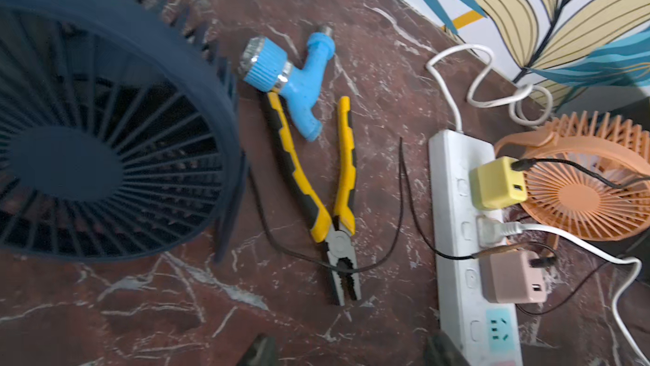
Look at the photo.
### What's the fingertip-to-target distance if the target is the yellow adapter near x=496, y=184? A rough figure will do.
26 cm

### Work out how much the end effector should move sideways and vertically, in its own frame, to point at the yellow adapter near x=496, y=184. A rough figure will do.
14 cm to the right and 6 cm down

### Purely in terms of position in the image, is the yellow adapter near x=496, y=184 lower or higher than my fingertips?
higher

